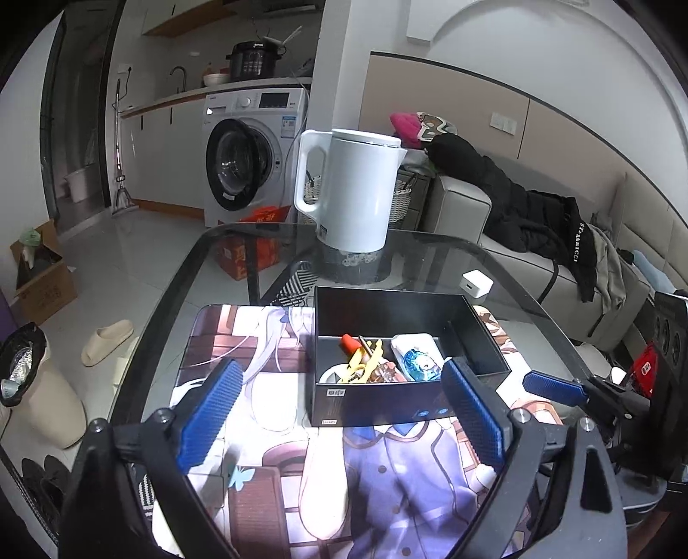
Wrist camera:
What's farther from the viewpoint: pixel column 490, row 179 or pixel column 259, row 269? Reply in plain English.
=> Pixel column 490, row 179 sits farther back.
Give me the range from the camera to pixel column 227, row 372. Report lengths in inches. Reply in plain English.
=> Close to 3.8 in.
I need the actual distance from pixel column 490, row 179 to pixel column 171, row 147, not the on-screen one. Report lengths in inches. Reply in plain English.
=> Somewhere around 75.6 in.
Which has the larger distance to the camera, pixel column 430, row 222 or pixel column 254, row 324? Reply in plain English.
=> Pixel column 430, row 222, by depth.
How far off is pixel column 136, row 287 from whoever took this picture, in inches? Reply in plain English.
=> Pixel column 136, row 287 sits about 37.8 in away.
